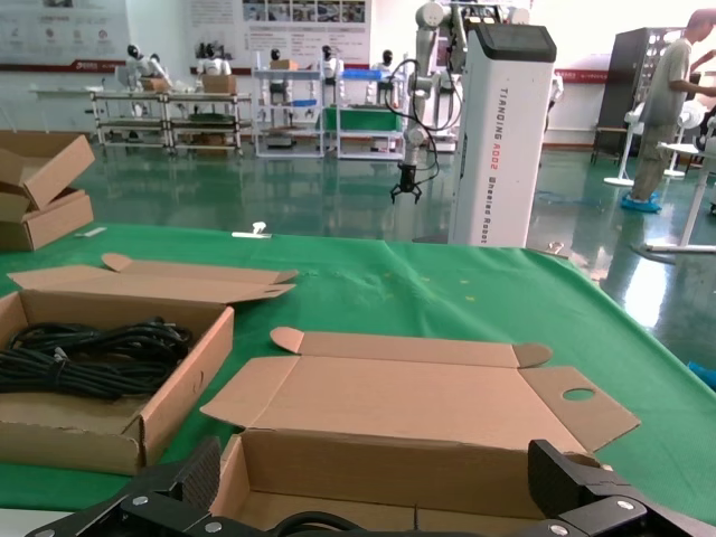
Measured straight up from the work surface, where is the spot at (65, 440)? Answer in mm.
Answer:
40 mm.
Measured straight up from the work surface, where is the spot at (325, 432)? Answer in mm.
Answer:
54 mm.
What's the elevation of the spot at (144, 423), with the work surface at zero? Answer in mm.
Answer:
52 mm.
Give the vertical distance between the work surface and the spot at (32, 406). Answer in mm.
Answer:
0 mm.
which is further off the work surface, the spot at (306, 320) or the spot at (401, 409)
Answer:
The spot at (401, 409).
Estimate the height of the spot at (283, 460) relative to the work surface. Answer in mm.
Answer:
33 mm.
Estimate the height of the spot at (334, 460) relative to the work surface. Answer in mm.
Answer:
37 mm.
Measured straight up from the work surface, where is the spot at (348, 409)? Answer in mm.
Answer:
37 mm.
